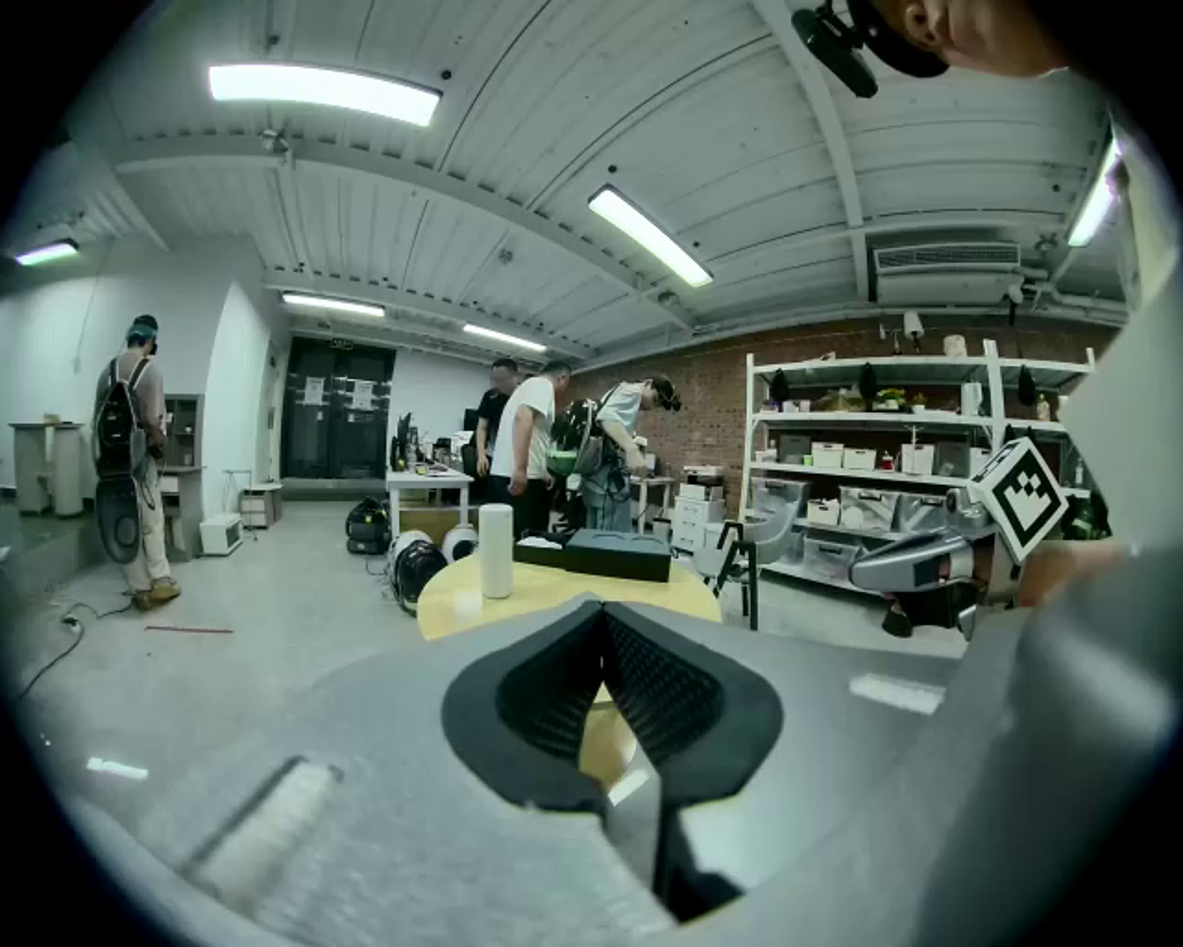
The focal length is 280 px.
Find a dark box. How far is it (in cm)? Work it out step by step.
Position in the image: (594, 550)
Edge pixels: (566, 549), (670, 560)
Apparent size = √((670 − 566)² + (560 − 549)²) = 105 px
True size ≈ 24.3 cm
Depth = focal length × true size / apparent size = 280 × 24.3 / 105 = 64.8 cm
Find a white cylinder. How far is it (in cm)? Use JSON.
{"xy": [494, 550], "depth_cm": 47.4}
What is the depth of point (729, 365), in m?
3.150
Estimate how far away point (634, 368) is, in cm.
424.1
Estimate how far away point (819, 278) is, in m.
2.016
